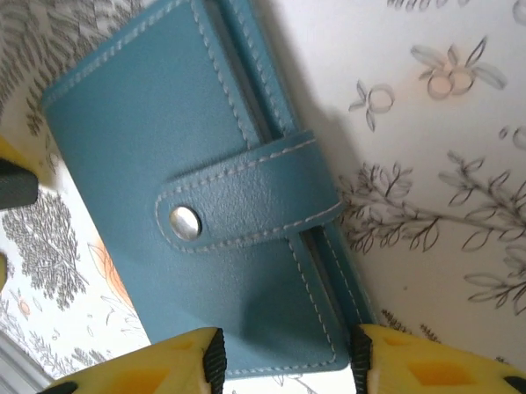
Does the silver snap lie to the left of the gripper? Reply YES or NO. YES
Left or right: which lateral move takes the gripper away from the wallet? right
